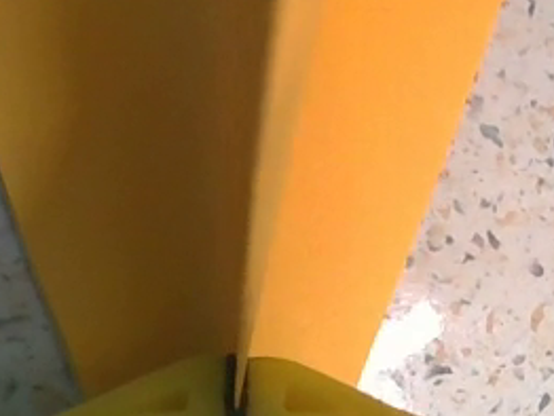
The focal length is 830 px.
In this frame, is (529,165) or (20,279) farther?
(529,165)

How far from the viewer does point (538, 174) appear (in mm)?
120

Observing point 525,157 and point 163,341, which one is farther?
point 525,157

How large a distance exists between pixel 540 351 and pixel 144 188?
0.214 ft

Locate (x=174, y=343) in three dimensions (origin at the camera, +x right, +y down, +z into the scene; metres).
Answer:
(-0.012, 0.015, 0.095)

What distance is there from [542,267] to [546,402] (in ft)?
0.064

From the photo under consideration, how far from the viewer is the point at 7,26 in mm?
83

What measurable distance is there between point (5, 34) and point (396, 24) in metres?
0.049

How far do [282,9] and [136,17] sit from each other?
1.7 centimetres

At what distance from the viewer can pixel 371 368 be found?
111mm

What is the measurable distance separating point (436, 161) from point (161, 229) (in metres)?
0.040

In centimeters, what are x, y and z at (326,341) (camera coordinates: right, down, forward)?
(0.6, 1.6, 10.7)

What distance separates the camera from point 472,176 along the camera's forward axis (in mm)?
115

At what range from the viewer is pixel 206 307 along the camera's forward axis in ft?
0.314

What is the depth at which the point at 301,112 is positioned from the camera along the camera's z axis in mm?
100

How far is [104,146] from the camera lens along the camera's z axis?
88 mm

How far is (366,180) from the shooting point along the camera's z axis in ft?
0.349

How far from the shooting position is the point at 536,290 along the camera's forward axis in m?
0.122

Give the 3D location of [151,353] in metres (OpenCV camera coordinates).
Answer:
(-0.014, 0.016, 0.095)

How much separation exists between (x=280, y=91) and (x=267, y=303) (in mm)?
26

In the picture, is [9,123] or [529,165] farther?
[529,165]
